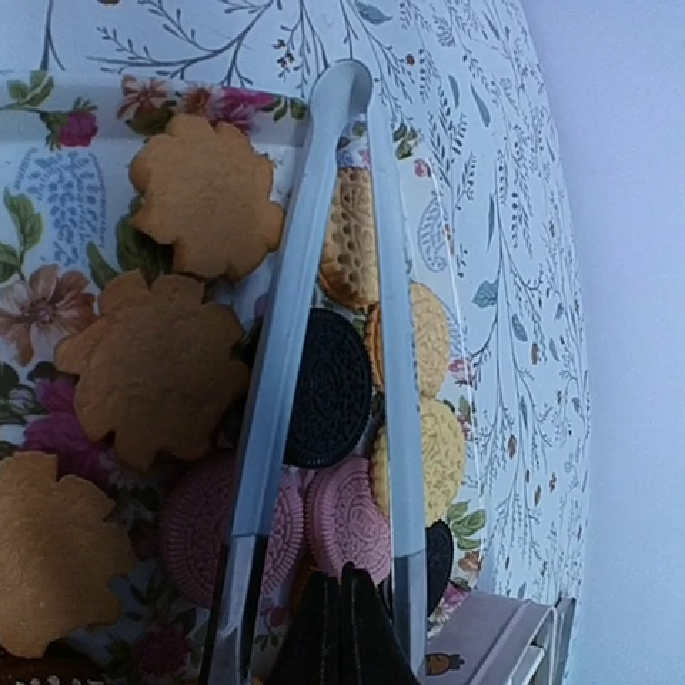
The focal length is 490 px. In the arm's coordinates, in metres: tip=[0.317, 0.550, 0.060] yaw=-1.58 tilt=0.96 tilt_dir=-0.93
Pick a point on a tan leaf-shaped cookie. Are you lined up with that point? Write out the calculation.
Tan leaf-shaped cookie: pixel (199, 174)
Spot straight below the gripper: (216, 542)
Gap right in the image ~ -0.015 m
Gap up in the image ~ 0.094 m
Image right, in the arm's axes = (cos(yaw), sin(yaw)) = (cos(-1.58), sin(-1.58)) = (-0.009, -1.000)
Image up, in the arm's axes = (-sin(yaw), cos(yaw)) = (1.000, -0.009)
Move = gap right * image right + gap up * image up = -0.015 * (-0.009, -1.000) + 0.094 * (1.000, -0.009) = (0.094, 0.014) m
New position = tip + move = (0.317, 0.550) + (0.094, 0.014) = (0.411, 0.564) m
Length of the move = sqrt(0.094**2 + 0.014**2) = 0.095 m
Lined up (within 0.02 m)? 0.095 >= 0.02, so no
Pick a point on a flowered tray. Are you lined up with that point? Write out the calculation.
Flowered tray: pixel (6, 193)
Spot straight below the gripper: (216, 542)
Gap right in the image ~ -0.057 m
Gap up in the image ~ 0.085 m
Image right, in the arm's axes = (cos(yaw), sin(yaw)) = (cos(-1.58), sin(-1.58)) = (-0.009, -1.000)
Image up, in the arm's axes = (-sin(yaw), cos(yaw)) = (1.000, -0.009)
Move = gap right * image right + gap up * image up = -0.057 * (-0.009, -1.000) + 0.085 * (1.000, -0.009) = (0.086, 0.056) m
New position = tip + move = (0.317, 0.550) + (0.086, 0.056) = (0.403, 0.606) m
Length of the move = sqrt(0.086**2 + 0.056**2) = 0.103 m
Lined up (within 0.02 m)? 0.103 >= 0.02, so no
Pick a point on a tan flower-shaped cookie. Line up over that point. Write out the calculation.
Tan flower-shaped cookie: pixel (24, 548)
Spot straight below the gripper: (216, 542)
Gap right in the image ~ -0.055 m
Gap up in the image ~ 0.013 m
Image right, in the arm's axes = (cos(yaw), sin(yaw)) = (cos(-1.58), sin(-1.58)) = (-0.009, -1.000)
Image up, in the arm's axes = (-sin(yaw), cos(yaw)) = (1.000, -0.009)
Move = gap right * image right + gap up * image up = -0.055 * (-0.009, -1.000) + 0.013 * (1.000, -0.009) = (0.013, 0.055) m
New position = tip + move = (0.317, 0.550) + (0.013, 0.055) = (0.330, 0.605) m
Length of the move = sqrt(0.013**2 + 0.055**2) = 0.057 m
Lined up before the move (within 0.02 m)? 0.057 >= 0.02, so no
